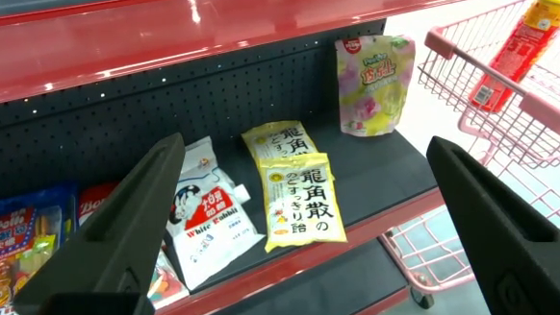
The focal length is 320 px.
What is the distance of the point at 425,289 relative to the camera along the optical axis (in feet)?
2.709

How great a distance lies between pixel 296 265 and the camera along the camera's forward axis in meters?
0.508

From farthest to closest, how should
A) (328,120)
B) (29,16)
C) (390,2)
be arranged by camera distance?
1. (328,120)
2. (390,2)
3. (29,16)

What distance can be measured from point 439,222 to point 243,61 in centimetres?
93.6

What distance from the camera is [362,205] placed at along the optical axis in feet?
1.833

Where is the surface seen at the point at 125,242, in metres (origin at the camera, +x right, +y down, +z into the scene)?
(-0.040, 0.022, 0.081)

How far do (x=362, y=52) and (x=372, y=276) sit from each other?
0.598m

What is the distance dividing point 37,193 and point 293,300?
24.29 inches

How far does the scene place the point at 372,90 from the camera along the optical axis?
2.064 ft

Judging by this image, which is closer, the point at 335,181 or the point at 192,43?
the point at 192,43

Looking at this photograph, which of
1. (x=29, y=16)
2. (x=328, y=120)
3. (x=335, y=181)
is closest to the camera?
(x=29, y=16)

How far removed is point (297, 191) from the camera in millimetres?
552

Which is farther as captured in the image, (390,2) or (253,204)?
(253,204)

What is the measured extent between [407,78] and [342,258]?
0.520 m

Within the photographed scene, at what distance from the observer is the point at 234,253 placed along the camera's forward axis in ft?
1.603

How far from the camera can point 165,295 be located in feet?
1.463

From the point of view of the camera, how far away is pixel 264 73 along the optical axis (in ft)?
1.984

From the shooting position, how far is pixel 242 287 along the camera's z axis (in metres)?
0.484

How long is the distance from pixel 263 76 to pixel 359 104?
0.665 feet

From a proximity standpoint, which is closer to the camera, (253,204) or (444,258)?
(253,204)

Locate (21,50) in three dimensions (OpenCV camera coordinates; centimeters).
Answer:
(-13.6, -5.6, 16.7)

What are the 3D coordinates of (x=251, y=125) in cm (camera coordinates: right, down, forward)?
(-6.0, -6.8, 67.2)

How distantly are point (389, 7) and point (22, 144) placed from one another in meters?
0.575
